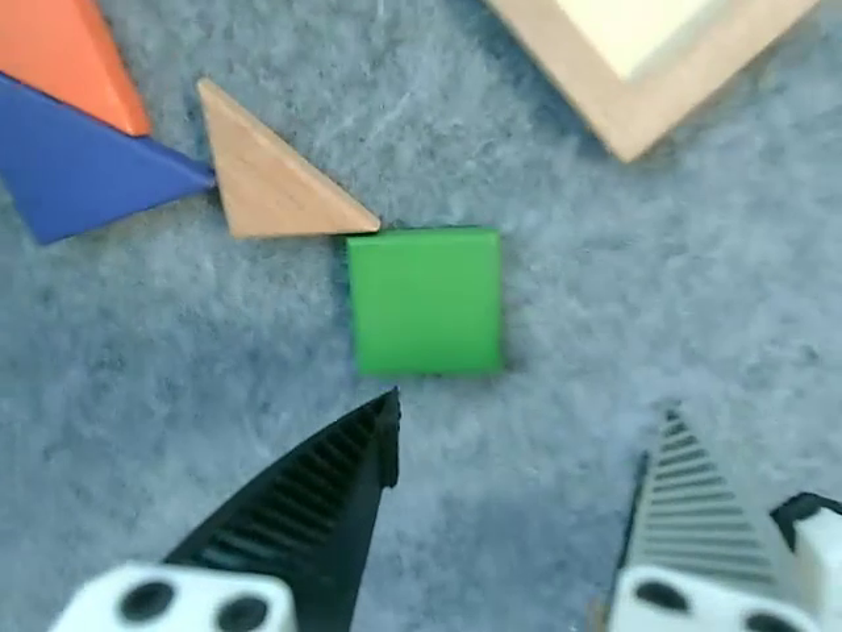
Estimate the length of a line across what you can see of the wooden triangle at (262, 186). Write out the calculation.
Actual size ≈ 2.4 cm
Edge pixels: (229, 228), (294, 148)
Size in the image = sqrt((294 - 229)^2 + (228 - 148)^2) = 103 px
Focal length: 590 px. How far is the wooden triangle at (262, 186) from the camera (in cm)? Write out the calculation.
Distance = focal length * actual size / size in the image = 590 * 2.4 / 103 = 13.7 cm
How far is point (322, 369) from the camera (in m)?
0.160
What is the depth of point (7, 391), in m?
0.169
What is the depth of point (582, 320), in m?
0.149
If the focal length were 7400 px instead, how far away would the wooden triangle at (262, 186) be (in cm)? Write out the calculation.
Distance = focal length * actual size / size in the image = 7400 * 2.4 / 103 = 172.4 cm
